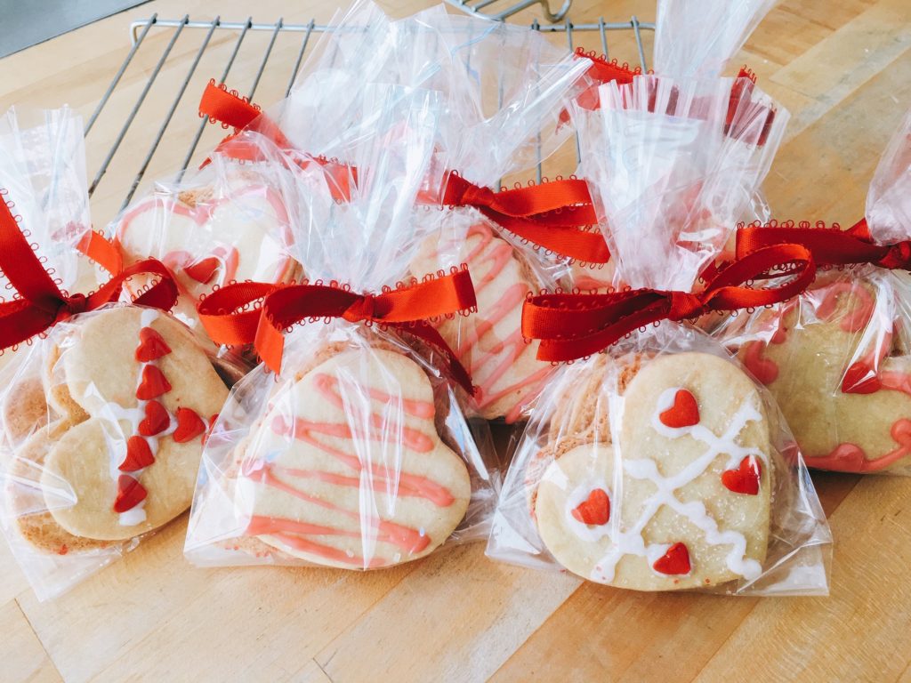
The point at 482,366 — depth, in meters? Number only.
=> 0.47
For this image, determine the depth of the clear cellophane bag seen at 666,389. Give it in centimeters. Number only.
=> 42
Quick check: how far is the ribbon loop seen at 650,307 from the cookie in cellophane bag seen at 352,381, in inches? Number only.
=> 4
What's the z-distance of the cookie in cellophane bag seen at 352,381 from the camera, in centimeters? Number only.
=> 43
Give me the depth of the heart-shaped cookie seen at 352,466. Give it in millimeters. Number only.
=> 428
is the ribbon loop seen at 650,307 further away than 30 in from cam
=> No
